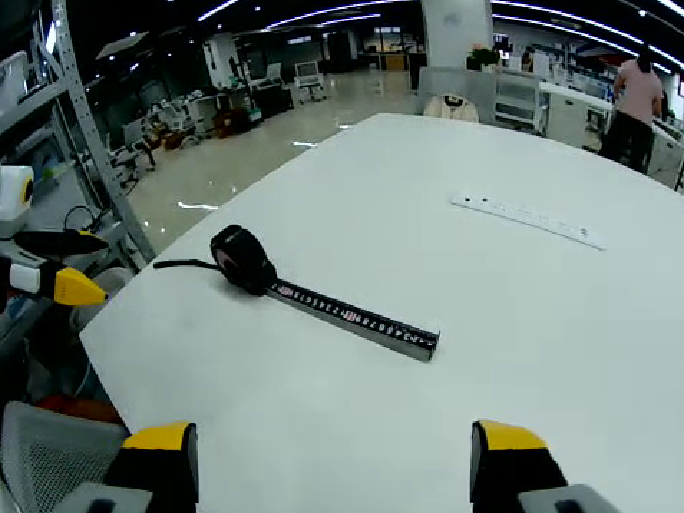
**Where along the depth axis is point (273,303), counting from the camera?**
The depth is 38.7 centimeters.

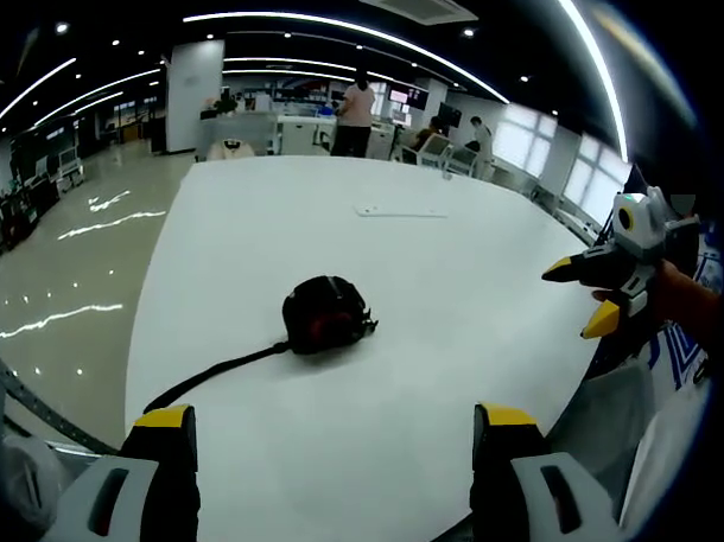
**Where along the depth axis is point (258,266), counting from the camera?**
The depth is 37.3 centimeters.

